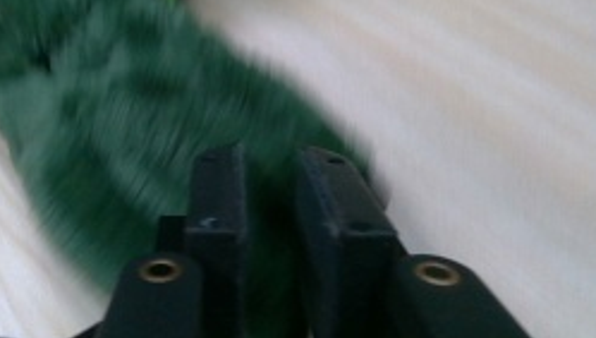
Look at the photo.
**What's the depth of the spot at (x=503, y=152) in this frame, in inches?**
The camera is 5.8 inches from the spot at (x=503, y=152).

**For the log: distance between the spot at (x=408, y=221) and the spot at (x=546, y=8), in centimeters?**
Around 8.2 centimeters, point to point.

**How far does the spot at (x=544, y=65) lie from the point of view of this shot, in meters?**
0.159 meters or so.

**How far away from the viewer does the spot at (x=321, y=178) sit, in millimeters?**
Close to 89 millimeters.

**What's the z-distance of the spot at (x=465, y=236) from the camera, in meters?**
Around 0.138 meters.

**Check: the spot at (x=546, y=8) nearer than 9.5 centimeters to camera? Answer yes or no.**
No.

